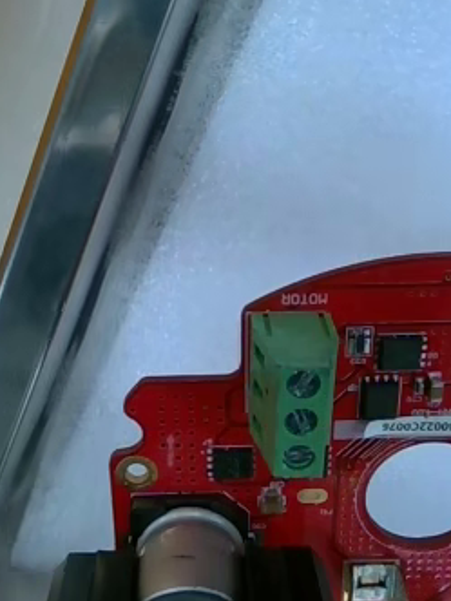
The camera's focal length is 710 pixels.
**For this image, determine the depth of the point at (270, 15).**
12.7 centimetres

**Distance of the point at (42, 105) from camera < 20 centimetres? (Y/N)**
Y

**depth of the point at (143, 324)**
15.3 centimetres

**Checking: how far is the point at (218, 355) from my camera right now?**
15.7 centimetres

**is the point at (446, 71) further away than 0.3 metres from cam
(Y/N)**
N

